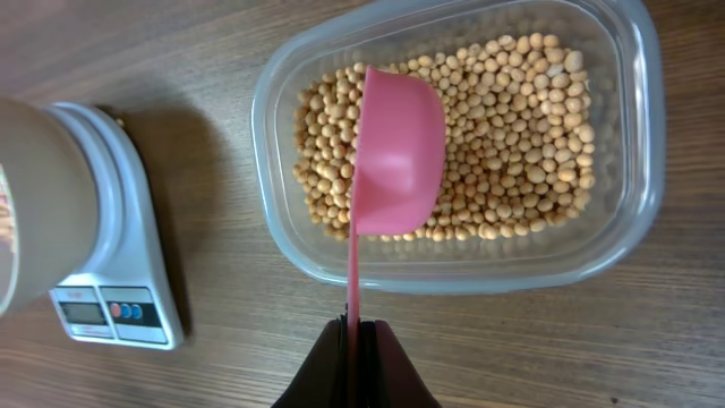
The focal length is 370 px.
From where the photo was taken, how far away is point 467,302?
0.224m

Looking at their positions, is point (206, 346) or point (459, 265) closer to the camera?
point (459, 265)

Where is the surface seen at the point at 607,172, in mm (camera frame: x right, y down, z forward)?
(98, -12, 143)

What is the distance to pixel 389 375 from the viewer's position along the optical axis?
6.5 cm

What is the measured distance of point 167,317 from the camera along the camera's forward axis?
0.305 m

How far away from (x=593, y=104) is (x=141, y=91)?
31.7cm

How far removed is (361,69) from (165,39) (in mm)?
190

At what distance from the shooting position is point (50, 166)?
0.239 m

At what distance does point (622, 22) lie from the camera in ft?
0.379

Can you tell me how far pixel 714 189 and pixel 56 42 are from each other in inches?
19.23

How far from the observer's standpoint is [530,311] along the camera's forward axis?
21.0cm

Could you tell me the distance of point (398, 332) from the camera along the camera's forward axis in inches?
9.62

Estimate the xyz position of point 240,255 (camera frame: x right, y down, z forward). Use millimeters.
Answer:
(-92, 41, 285)

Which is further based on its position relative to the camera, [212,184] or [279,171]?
[212,184]

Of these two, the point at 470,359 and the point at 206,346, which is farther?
the point at 206,346

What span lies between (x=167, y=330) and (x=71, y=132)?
0.173 metres

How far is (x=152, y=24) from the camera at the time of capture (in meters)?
0.284
